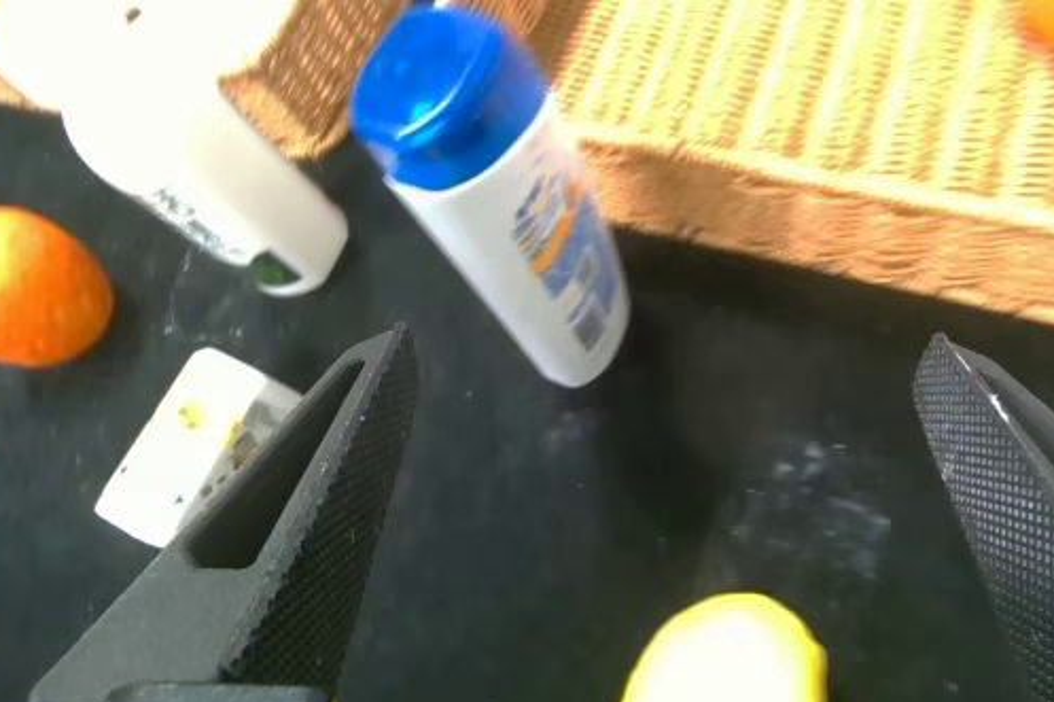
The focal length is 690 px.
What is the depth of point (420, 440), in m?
0.309
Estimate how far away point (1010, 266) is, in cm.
24.8
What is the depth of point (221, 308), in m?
0.359
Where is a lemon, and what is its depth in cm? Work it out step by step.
Pixel: (726, 692)
Edge pixels: (630, 674), (823, 674)
Span in the image = 823 - 630 = 193 px
Actual span: about 6.1 cm
Depth = focal length * actual span / span in the image = 690 * 6.1 / 193 = 21.8 cm
